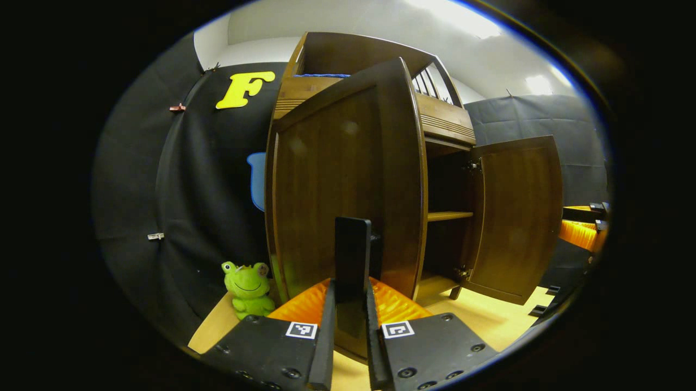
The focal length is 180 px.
### how far away is pixel 432,81 from pixel 377,180
(Unit: cm) No need to be exact.
The distance is about 78 cm.

### Which of the two, pixel 410,258 or pixel 260,256, is further from the camera?
My answer is pixel 260,256.

### Tell me the distance from the viewpoint to pixel 217,298. (Unit: cm) No need to be exact.
That's 58 cm.

### checking depth order, pixel 483,221 or pixel 432,81 nearer the camera?
Closer: pixel 483,221

### What depth would a depth sensor at the camera report for pixel 458,103, in cm? No need to be exact.
Somewhere near 43 cm.

### Using depth, how far is pixel 260,256 from pixel 483,221, in cm? No need to be exact.
Just about 90 cm.

